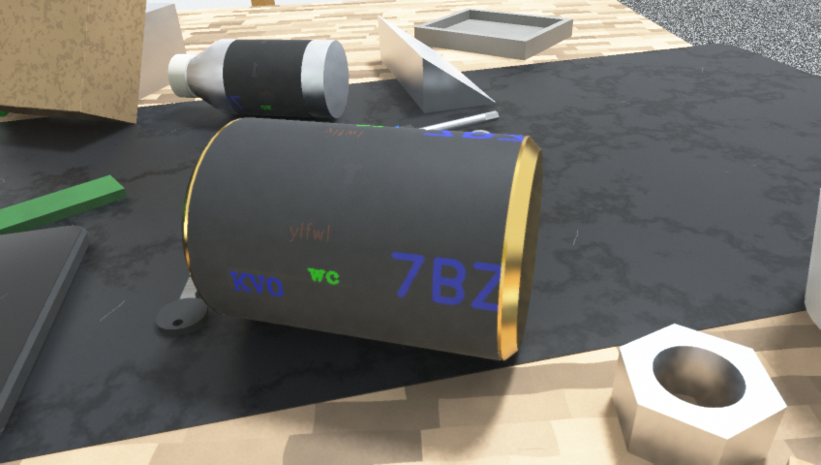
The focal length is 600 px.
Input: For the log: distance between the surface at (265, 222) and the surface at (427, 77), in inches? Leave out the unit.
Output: 9.8
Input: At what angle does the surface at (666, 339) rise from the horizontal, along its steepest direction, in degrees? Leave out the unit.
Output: 0
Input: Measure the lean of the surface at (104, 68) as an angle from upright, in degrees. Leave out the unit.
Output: 0
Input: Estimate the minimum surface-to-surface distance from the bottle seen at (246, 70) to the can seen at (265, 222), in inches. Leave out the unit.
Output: 5.7
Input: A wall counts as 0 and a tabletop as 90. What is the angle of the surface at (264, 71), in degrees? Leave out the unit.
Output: 28
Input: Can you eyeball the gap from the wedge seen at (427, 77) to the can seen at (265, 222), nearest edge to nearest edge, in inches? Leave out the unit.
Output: 7.0
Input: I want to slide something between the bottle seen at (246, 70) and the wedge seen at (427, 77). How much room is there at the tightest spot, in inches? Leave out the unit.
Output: 1.7
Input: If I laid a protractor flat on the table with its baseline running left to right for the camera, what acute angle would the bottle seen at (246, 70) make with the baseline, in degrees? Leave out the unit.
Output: 13
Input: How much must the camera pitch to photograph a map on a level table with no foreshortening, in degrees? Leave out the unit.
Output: 59
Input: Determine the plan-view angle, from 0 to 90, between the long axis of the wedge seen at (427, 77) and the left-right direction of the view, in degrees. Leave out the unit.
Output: 75
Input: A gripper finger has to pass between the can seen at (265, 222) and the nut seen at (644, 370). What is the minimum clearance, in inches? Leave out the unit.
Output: 1.2
